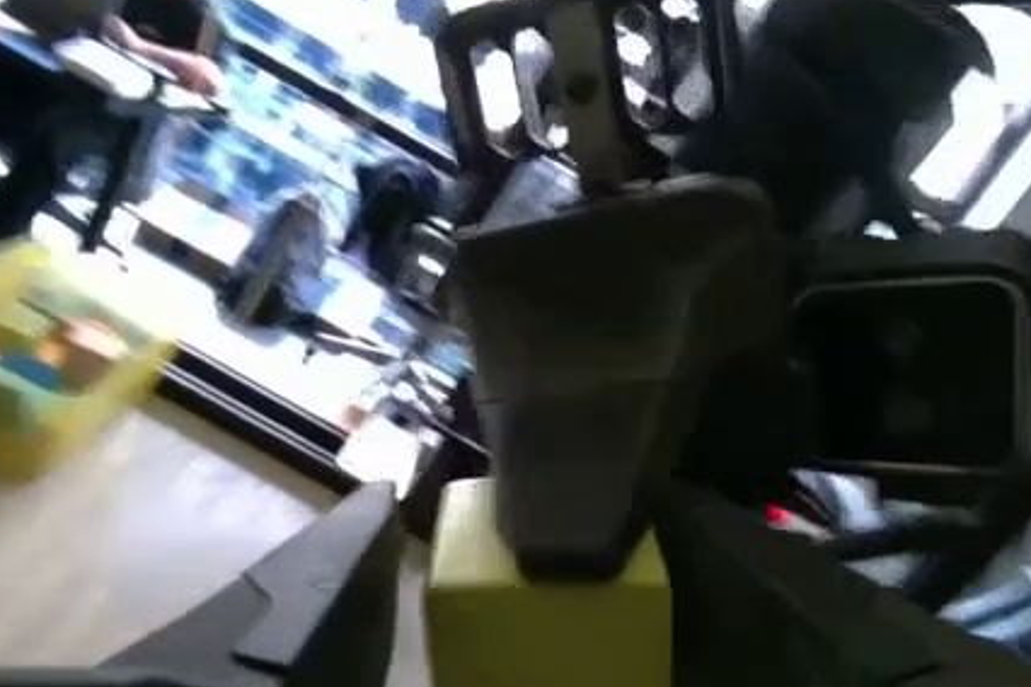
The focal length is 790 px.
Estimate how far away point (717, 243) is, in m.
0.136
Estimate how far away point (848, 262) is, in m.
0.175
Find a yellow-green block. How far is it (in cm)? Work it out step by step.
Pixel: (548, 651)
Opposite edges: (427, 632), (671, 632)
Size in pixels = 671 - 427 = 244 px
Actual size: about 2.7 cm
Distance = focal length * actual size / size in pixels = 790 * 2.7 / 244 = 8.7 cm
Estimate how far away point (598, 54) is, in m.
0.151
